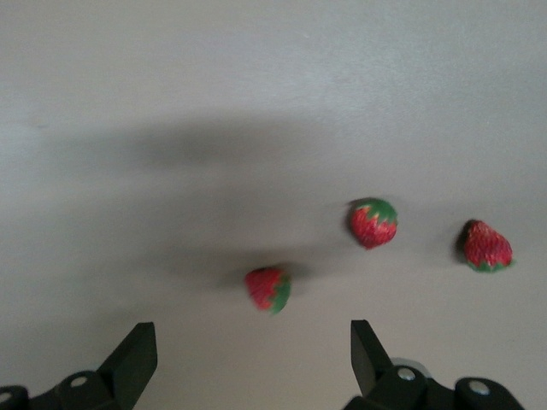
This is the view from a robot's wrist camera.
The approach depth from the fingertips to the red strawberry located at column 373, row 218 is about 7 centimetres.
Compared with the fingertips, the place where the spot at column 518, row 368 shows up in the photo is lower.
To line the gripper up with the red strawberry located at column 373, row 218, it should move 8 centimetres to the right and 4 centimetres up.
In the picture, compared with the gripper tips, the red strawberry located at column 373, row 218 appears higher.
